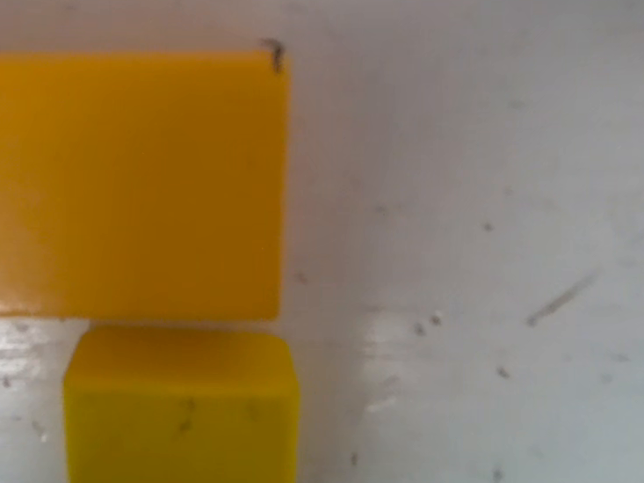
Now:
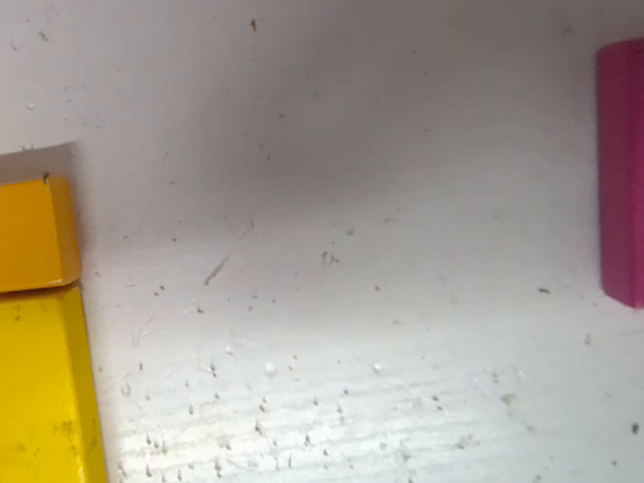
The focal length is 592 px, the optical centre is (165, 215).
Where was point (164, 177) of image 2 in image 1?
[503, 87]
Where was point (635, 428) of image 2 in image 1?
out of view
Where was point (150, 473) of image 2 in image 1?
out of view
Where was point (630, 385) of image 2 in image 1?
out of view
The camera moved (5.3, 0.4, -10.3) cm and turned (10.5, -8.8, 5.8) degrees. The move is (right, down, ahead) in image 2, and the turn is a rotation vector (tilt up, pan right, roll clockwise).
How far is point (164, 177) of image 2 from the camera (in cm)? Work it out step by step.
Match in image 1: (503, 87)
Lens distortion: small, but non-square pixels can throw off triangulation
Depth by eye: about 17.2 cm
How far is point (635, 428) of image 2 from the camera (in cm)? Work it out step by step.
Match in image 1: out of view, so can't triangulate
Depth by eye: about 15.7 cm
